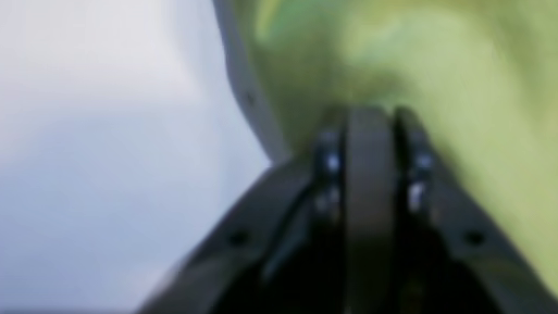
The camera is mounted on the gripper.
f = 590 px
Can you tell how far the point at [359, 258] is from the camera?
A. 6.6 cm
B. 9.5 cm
B
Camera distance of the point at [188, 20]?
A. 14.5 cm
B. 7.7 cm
A
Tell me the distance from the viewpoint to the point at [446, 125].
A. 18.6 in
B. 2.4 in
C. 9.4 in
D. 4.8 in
D
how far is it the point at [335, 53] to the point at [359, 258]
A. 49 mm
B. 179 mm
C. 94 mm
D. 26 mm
A
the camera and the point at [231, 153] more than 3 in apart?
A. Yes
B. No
A
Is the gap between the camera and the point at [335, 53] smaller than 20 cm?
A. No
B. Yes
B
